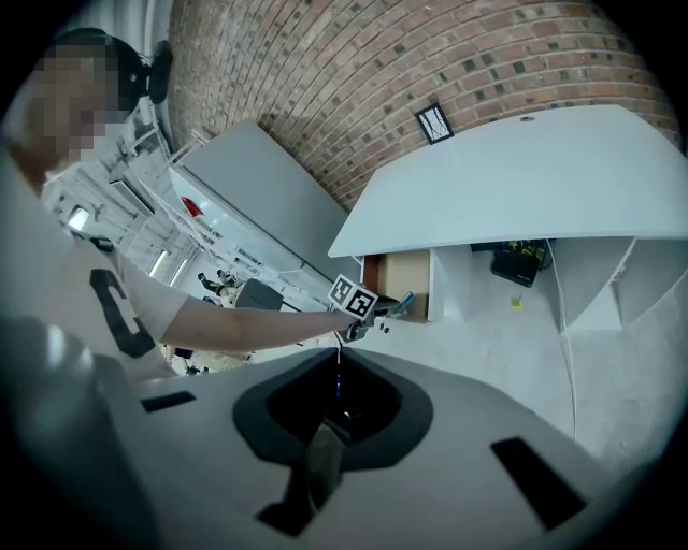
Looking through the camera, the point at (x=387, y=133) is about 63.0cm away.
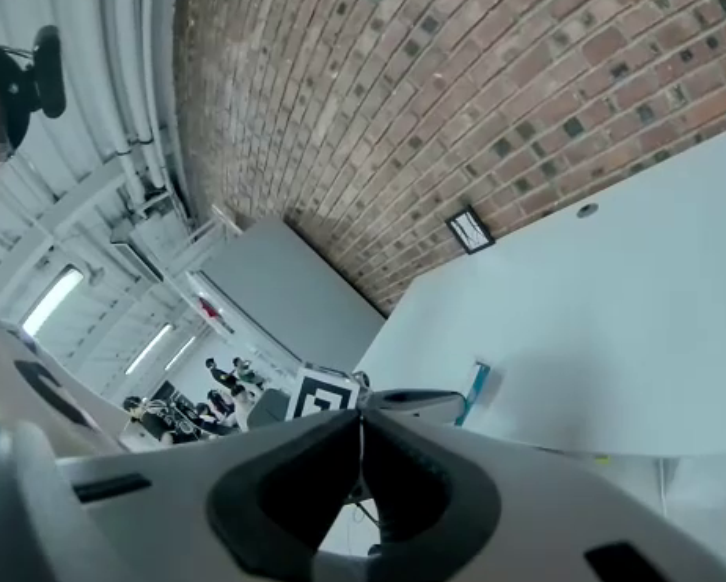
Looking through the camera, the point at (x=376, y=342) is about 91.2cm away.
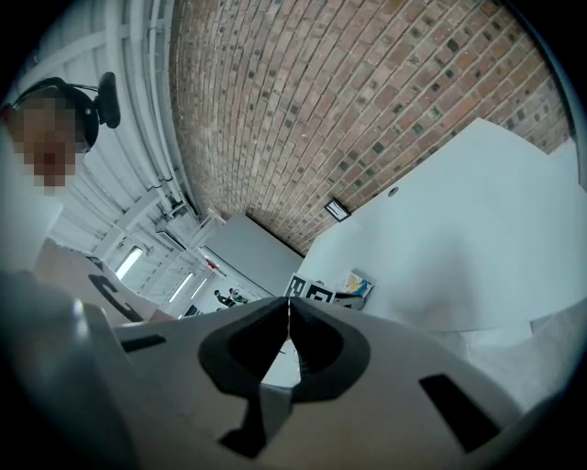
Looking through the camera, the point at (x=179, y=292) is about 392.2cm away.
